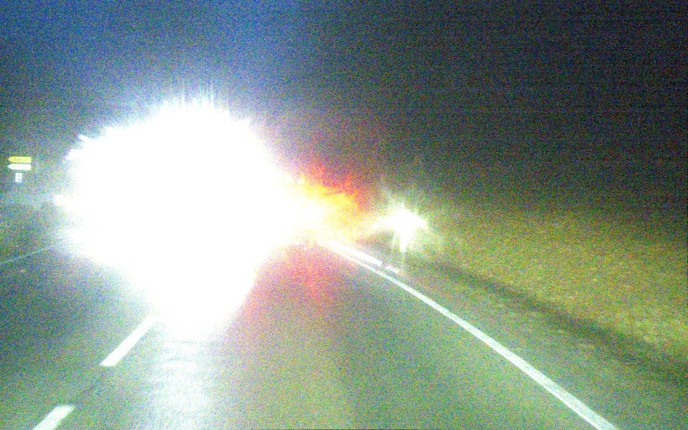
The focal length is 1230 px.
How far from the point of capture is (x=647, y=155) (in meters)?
23.4

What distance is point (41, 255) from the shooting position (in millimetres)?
26165

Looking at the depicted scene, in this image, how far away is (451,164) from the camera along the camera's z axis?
40.8 metres

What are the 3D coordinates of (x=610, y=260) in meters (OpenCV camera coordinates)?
(3.78, 0.70, 17.25)

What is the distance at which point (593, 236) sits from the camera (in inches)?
796

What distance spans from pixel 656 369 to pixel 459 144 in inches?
1309

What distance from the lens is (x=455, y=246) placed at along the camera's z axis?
27.2 m

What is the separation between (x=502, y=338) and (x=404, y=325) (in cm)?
152

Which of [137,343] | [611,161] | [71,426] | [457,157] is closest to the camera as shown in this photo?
[71,426]

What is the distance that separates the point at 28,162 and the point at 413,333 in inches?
1686

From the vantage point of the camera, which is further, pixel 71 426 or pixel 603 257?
pixel 603 257

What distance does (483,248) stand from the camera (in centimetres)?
2520

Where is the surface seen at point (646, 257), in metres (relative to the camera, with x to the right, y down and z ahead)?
(4.06, 0.62, 16.38)

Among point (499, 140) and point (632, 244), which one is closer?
point (632, 244)

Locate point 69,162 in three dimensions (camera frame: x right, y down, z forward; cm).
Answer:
(-1194, -209, 5382)

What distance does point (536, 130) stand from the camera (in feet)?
107

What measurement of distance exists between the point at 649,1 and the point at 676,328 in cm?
1214

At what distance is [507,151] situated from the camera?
34266 millimetres

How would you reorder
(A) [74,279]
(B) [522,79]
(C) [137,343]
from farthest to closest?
(B) [522,79], (A) [74,279], (C) [137,343]

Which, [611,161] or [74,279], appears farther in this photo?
[611,161]

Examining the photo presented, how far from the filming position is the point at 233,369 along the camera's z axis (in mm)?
10565

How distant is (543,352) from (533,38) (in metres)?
20.2

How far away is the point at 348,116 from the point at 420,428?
218ft
